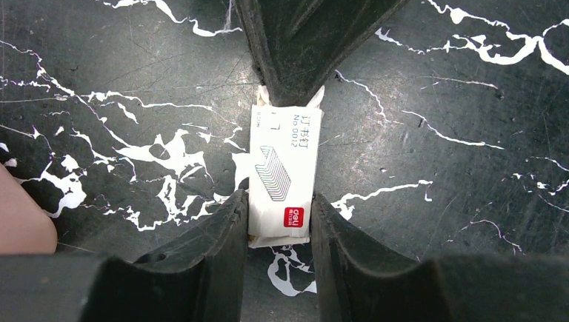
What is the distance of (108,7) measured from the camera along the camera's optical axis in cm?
14.2

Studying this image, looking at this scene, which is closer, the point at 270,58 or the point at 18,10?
the point at 270,58

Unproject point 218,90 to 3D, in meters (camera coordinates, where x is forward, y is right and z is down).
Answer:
(0.147, -0.030, -0.032)

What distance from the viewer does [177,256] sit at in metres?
0.074

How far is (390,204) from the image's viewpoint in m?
0.155

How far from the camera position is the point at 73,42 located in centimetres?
14.3

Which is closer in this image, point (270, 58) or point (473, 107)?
point (270, 58)

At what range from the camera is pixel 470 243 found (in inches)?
6.23

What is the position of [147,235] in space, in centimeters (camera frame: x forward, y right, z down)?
(15.1, -6.5, 3.5)

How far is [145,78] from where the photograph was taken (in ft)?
0.477

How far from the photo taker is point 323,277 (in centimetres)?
10.8

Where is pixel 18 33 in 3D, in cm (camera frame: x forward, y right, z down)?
(14.1, -11.9, -5.7)

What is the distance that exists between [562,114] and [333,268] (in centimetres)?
15.0

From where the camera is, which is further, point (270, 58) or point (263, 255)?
point (263, 255)

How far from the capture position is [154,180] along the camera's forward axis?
0.149 metres

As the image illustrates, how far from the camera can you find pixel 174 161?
0.149m

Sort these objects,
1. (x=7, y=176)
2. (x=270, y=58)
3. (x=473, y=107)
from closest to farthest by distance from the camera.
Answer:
(x=270, y=58), (x=7, y=176), (x=473, y=107)

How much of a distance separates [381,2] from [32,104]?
0.154 m

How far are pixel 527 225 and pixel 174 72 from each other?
0.187 metres

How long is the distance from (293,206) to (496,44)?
0.124 meters

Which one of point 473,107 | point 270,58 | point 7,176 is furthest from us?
point 473,107

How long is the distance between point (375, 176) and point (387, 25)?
2.80 inches

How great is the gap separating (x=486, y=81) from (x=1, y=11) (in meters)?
0.225
